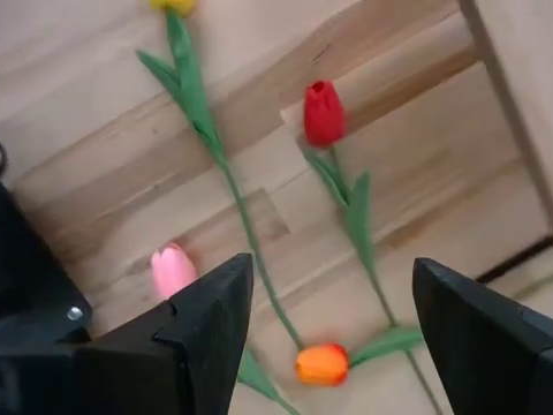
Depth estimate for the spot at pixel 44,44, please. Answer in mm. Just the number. 281
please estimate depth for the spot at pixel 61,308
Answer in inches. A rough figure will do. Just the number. 11
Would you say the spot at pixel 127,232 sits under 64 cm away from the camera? Yes
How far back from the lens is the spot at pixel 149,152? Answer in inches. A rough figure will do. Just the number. 12
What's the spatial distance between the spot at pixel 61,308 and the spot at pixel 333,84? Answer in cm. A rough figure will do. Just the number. 26
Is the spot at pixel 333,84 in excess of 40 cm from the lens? No
